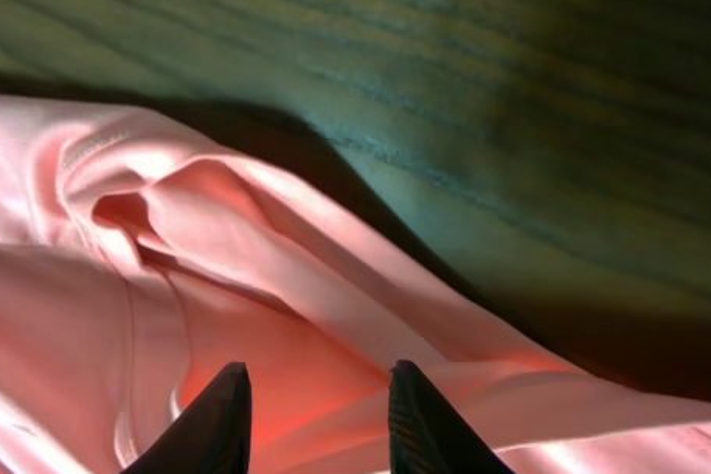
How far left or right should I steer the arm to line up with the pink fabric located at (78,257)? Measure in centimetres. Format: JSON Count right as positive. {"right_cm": -8}
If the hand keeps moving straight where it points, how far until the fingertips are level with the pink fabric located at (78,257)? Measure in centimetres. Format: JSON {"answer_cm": 8}
